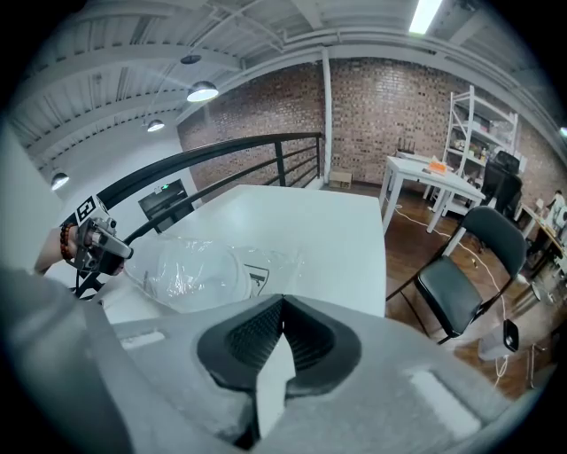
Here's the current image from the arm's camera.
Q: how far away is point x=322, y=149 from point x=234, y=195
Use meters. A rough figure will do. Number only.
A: 2.38
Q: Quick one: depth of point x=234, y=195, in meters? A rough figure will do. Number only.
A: 0.51
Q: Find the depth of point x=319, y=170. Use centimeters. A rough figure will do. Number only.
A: 239
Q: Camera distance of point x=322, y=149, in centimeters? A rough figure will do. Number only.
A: 226
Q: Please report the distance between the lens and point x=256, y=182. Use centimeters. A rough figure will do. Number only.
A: 336
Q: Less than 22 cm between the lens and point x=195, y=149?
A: No
